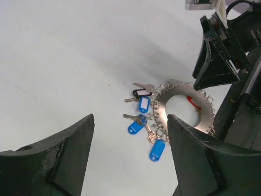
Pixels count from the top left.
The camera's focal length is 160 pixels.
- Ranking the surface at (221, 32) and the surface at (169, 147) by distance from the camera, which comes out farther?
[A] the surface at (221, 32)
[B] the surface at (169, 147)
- B
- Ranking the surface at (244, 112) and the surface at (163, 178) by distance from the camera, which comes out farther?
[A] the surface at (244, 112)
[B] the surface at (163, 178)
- A
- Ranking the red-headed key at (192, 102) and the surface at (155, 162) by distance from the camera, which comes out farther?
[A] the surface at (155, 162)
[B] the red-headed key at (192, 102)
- B
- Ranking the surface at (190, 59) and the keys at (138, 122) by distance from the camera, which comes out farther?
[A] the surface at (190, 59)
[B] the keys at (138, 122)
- A
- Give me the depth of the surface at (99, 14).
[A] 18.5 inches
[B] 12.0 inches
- A
